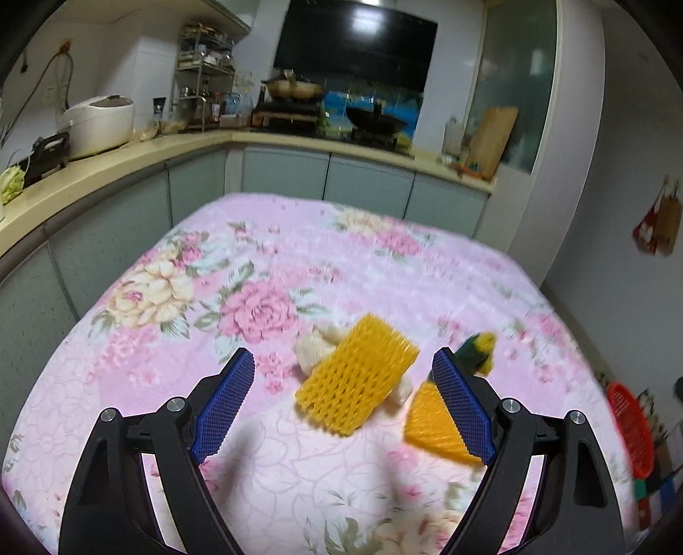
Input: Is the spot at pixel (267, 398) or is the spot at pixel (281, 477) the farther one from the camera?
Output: spot at pixel (267, 398)
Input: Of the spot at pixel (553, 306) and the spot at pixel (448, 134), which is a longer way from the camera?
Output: spot at pixel (553, 306)
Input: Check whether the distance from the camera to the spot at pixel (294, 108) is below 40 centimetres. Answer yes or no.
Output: no
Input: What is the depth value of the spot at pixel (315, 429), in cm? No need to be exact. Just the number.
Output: 16
